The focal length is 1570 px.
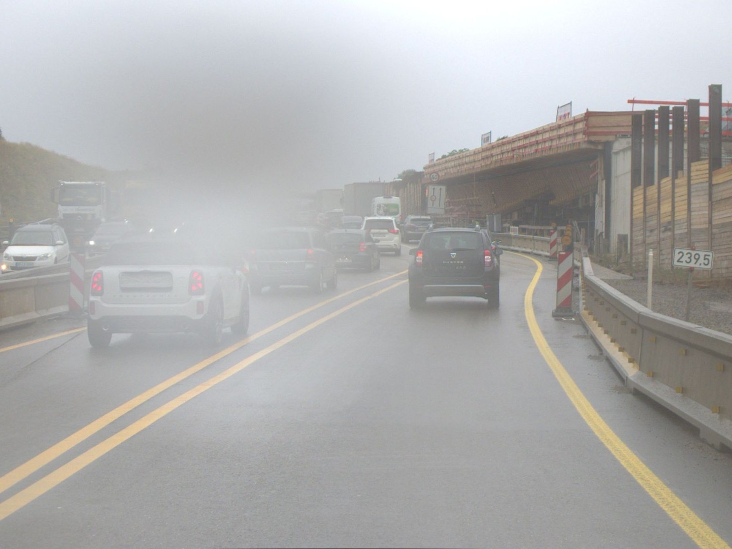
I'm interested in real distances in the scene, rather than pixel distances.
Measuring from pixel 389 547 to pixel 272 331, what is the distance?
16704 millimetres

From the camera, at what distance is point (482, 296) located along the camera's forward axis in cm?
3111

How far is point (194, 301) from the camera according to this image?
20631 mm

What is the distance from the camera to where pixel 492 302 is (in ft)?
95.6

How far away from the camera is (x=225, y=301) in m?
20.7

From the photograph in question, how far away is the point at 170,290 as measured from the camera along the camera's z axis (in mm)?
20616

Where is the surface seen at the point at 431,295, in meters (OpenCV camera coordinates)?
(1.26, 0.41, 30.36)

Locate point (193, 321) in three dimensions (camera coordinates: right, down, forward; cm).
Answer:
(-227, 62, 2060)

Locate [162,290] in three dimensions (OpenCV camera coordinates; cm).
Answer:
(-268, 21, 2059)

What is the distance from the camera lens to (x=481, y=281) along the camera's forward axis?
29.3m

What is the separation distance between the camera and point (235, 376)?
1714 centimetres

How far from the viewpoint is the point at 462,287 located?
30.2m

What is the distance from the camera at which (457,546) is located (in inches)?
312

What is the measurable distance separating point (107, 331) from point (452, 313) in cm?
998
